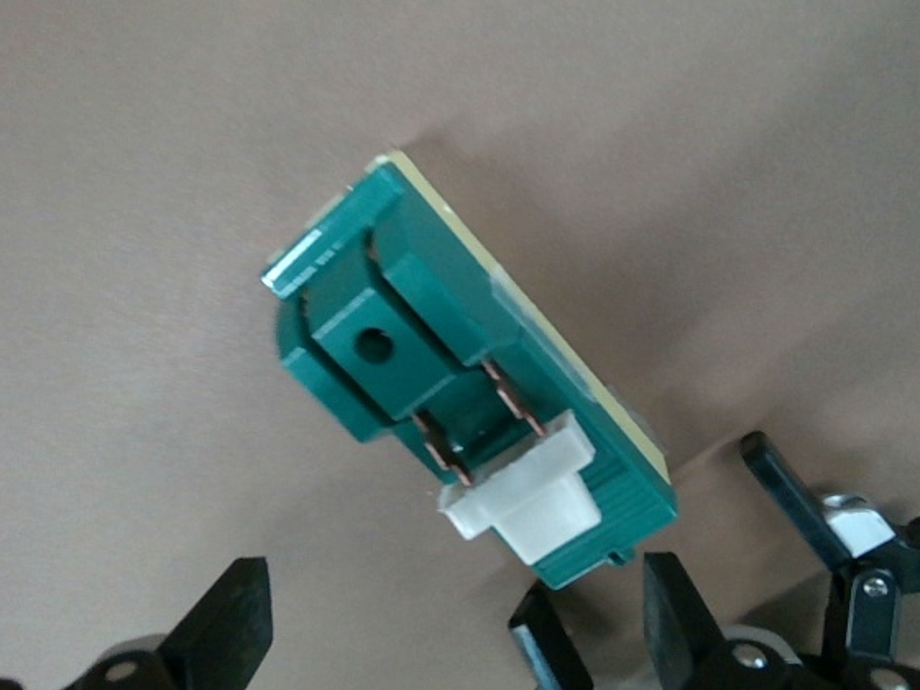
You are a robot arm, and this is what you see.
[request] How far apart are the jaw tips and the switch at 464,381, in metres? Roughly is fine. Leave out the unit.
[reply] 0.05
